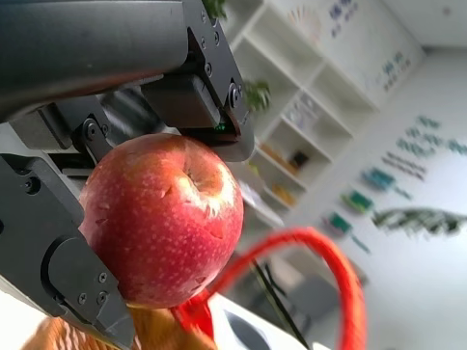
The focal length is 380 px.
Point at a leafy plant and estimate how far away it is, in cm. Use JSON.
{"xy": [255, 90], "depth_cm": 375.0}
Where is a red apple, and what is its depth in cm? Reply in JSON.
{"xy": [161, 199], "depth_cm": 11.9}
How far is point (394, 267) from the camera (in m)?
2.728
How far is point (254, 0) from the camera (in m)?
3.350
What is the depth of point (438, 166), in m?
2.867
